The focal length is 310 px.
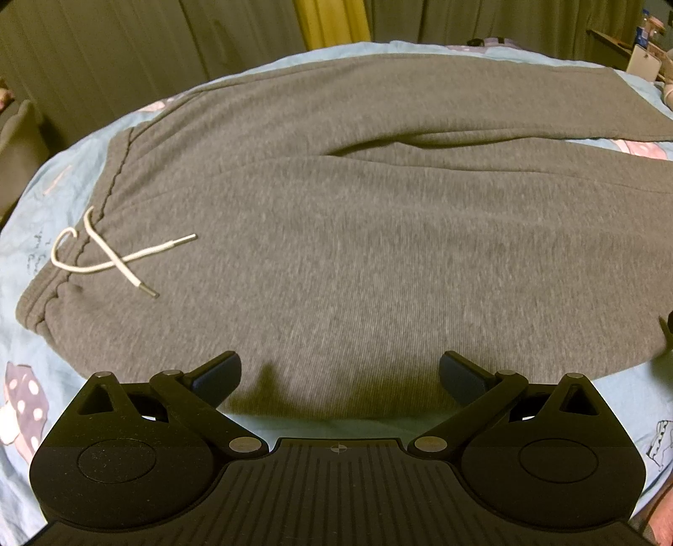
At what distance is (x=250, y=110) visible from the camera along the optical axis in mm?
327

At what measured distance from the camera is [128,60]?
806mm

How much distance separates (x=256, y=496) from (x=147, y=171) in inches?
13.97

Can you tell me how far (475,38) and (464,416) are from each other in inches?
54.71

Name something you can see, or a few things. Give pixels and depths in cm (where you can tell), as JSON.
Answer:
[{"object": "light blue patterned sheet", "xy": [38, 209]}, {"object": "white drawstring", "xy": [114, 259], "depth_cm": 22.7}]

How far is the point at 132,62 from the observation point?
0.821 metres

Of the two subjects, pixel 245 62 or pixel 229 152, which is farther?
pixel 245 62

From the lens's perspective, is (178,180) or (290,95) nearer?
(178,180)

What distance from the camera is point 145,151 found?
318 mm

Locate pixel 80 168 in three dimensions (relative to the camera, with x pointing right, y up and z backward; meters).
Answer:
(-0.450, 0.189, -0.379)

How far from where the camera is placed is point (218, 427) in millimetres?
66

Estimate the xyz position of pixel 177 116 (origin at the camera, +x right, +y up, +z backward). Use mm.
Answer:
(-215, 214, -336)

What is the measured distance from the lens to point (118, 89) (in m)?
0.900

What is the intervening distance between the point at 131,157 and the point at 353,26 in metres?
0.931

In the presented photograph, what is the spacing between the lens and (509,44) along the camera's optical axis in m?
0.847

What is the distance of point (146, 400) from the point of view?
7.9 cm

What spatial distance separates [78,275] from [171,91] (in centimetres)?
115.7

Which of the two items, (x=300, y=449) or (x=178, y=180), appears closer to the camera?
(x=300, y=449)
